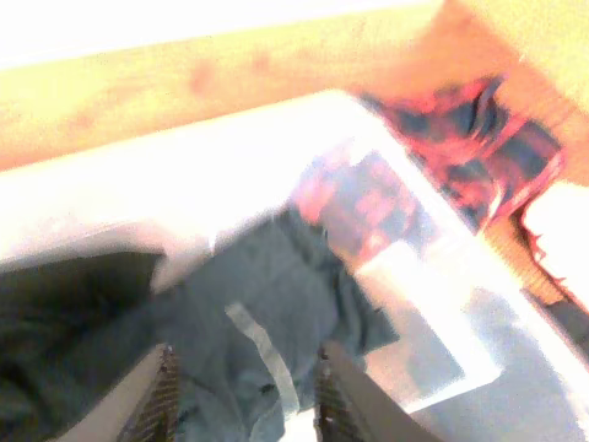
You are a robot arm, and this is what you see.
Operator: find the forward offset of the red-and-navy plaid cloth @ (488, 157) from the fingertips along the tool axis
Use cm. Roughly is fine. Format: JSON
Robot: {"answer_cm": 33}
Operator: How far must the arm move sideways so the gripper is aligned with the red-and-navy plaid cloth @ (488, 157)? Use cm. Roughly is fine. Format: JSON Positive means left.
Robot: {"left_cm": -26}
